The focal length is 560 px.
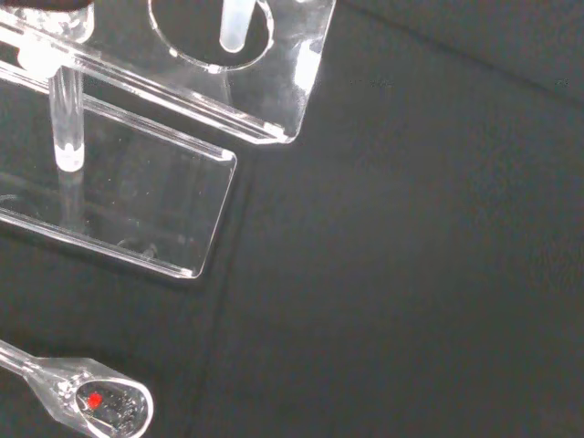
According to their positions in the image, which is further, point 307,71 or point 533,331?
point 533,331

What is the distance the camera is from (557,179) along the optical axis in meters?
0.51

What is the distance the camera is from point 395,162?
0.45 m

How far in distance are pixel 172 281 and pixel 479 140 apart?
0.30 m

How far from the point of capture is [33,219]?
0.34 metres

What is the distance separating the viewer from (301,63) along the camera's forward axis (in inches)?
8.55

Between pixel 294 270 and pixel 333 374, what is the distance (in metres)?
0.07

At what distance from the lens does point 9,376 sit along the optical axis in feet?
1.03

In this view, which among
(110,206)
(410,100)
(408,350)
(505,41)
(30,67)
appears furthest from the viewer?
(505,41)

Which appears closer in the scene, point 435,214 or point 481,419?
point 481,419

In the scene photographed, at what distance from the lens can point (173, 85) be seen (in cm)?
19.5

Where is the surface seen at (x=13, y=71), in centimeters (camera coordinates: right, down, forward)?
(-18.3, -9.7, 36.7)

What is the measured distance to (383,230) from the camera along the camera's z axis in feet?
1.41

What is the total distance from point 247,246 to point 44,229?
0.13m

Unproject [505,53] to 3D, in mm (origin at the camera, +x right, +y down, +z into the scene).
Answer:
(203, -161, 542)

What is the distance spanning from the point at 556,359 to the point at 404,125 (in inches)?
8.84

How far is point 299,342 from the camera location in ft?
1.24

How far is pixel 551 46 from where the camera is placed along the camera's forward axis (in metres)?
0.57

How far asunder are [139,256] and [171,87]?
0.19 m

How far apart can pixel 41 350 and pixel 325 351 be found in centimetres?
17.7

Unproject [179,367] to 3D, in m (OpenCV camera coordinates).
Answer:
(-0.071, 0.091, 0.346)

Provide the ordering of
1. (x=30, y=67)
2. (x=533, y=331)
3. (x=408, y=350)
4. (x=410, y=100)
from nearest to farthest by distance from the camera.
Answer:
1. (x=30, y=67)
2. (x=408, y=350)
3. (x=533, y=331)
4. (x=410, y=100)

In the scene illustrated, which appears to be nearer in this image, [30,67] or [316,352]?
[30,67]
